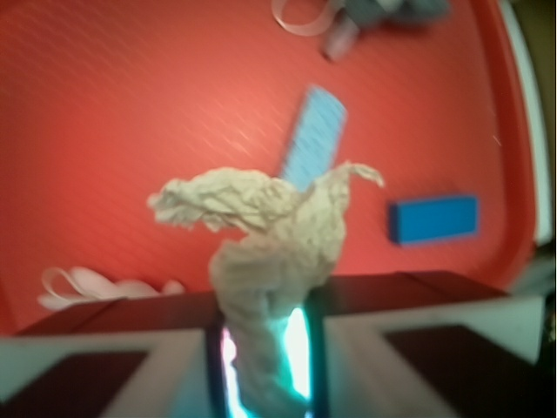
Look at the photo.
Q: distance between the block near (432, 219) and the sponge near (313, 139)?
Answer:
0.097 m
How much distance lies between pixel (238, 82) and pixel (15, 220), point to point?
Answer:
0.167 m
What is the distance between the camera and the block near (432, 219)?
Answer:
0.186 m
